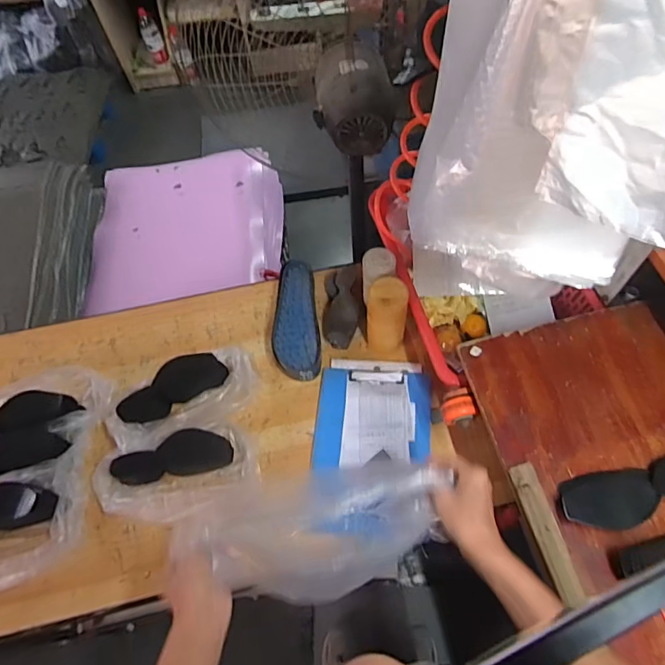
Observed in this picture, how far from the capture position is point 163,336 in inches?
43.68

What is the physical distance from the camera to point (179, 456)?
926mm

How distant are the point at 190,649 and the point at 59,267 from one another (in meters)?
1.422

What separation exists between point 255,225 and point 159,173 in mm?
488

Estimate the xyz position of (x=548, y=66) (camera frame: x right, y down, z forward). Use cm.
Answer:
(13.8, -17.1, 28.3)

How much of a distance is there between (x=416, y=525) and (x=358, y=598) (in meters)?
0.906

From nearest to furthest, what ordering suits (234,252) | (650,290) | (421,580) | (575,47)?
(575,47) < (650,290) < (421,580) < (234,252)

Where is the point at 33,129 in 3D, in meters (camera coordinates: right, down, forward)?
(-1.449, -0.995, 2.329)

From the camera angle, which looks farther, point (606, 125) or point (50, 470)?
point (50, 470)

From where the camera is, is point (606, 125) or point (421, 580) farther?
point (421, 580)

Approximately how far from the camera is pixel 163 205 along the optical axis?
5.970ft

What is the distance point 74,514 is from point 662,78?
1049mm

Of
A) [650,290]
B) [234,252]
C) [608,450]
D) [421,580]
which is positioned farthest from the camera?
[234,252]

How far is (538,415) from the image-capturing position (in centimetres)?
72.6

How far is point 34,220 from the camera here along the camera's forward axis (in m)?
1.635

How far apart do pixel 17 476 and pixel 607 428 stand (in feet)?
3.350

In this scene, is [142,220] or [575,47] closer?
[575,47]

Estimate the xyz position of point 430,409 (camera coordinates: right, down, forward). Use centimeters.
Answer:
(20.1, 15.2, 95.2)

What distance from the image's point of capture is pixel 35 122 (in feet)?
7.724

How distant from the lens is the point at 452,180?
42.7cm

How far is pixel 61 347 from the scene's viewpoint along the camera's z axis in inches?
43.94

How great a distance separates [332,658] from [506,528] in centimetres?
77.7

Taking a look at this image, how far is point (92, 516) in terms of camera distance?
0.933m
